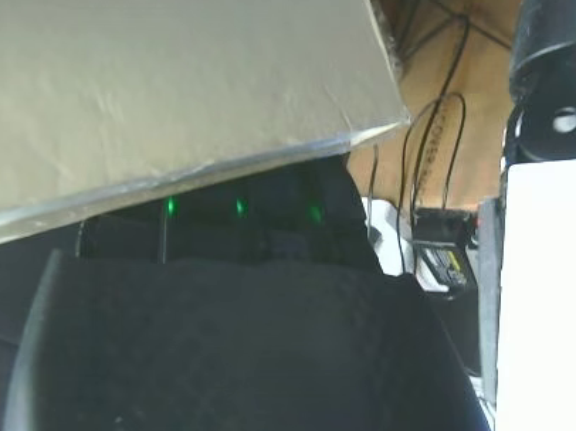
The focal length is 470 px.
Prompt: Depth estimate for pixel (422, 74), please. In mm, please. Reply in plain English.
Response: Around 701mm.

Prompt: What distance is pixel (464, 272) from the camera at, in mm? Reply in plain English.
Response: 605mm or so.

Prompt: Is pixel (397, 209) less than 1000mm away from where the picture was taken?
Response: yes

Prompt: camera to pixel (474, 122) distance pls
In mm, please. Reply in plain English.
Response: Close to 595mm.

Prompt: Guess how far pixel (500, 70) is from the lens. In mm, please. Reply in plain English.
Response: Roughly 610mm from the viewpoint.

